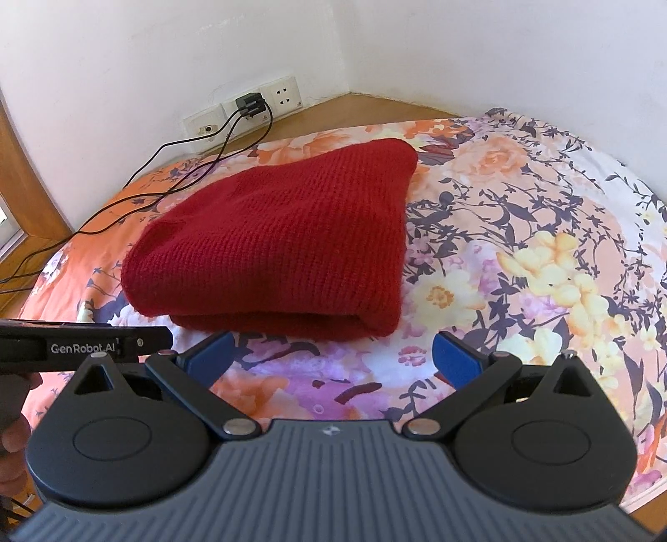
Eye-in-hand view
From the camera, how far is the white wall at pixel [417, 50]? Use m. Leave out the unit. 0.495
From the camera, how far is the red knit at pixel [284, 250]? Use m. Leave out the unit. 0.191
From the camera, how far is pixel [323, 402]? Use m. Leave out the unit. 0.189
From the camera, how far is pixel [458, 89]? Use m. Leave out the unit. 0.483
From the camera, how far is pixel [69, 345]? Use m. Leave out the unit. 0.104
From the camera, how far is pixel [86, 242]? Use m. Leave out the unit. 0.445
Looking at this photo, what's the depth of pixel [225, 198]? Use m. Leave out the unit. 0.279
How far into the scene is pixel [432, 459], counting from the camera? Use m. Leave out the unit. 0.046
